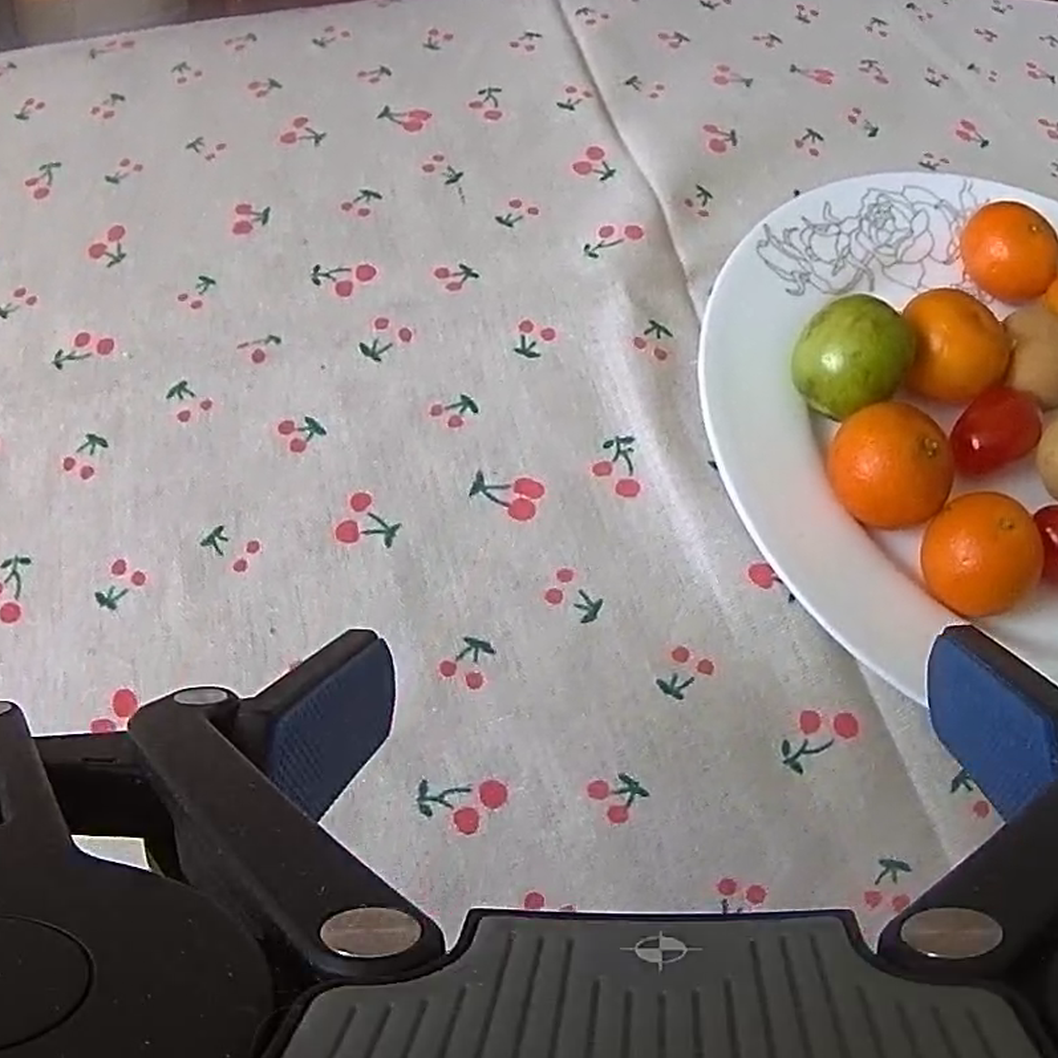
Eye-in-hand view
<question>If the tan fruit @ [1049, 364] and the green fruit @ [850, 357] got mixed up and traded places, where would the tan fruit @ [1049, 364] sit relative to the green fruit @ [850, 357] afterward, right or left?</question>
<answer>Left.</answer>
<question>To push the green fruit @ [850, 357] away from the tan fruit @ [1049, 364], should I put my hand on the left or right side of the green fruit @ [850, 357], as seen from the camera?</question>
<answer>Right.</answer>
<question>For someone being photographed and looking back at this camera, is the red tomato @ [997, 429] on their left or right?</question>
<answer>Left.</answer>
